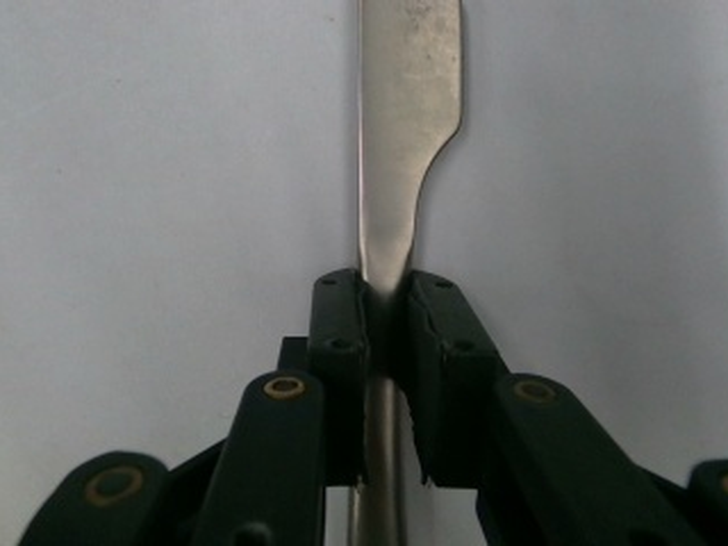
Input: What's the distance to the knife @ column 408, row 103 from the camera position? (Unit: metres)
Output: About 0.086 metres
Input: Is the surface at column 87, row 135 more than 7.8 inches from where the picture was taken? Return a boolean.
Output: False
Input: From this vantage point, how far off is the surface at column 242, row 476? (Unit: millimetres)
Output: About 51 millimetres
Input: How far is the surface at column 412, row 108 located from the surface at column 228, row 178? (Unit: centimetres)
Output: About 4.2 centimetres
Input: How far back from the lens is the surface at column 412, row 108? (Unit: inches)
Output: About 3.4 inches
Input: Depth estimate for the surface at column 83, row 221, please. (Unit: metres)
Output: About 0.104 metres
